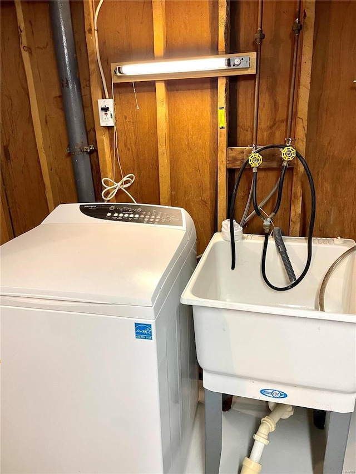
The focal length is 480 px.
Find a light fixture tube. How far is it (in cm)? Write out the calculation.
Pixel: (184, 68)
Opposite edges: (112, 72), (255, 62)
Size in the image = sqrt((255 - 112)**2 + (72 - 62)**2) = 143 px
Real size ~ 58.3 cm
Depth = focal length * real size / size in the image = 480 * 58.3 / 143 = 195.7 cm
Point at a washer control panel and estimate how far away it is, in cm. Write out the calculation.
Pixel: (134, 214)
Opposite edges: (80, 208), (182, 218)
Size in the image = sqrt((182 - 80)**2 + (218 - 208)**2) = 102 px
Real size ~ 42.2 cm
Depth = focal length * real size / size in the image = 480 * 42.2 / 102 = 198.6 cm
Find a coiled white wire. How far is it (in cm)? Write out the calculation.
Pixel: (117, 186)
Opposite edges: (101, 193), (134, 180)
Size in the image = sqrt((134 - 101)**2 + (193 - 180)**2) = 35 px
Real size ~ 16.5 cm
Depth = focal length * real size / size in the image = 480 * 16.5 / 35 = 226.3 cm
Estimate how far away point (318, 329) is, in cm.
147.4
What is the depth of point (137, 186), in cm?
224.9
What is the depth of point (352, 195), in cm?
200.5
